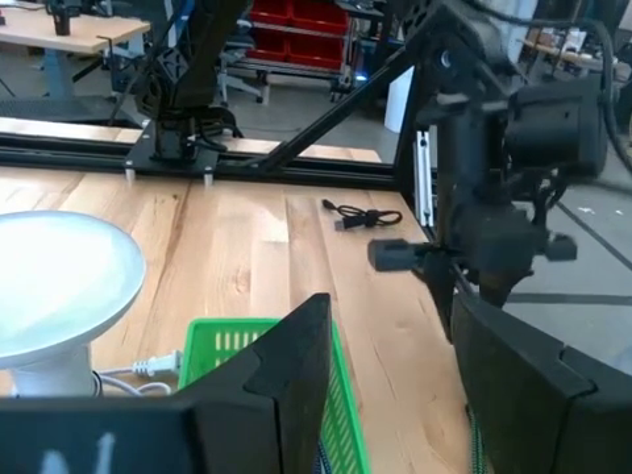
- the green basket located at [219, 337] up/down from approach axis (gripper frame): Down by 130 mm.
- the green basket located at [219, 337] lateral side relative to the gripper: Left.
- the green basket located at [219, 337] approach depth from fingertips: 192 mm.
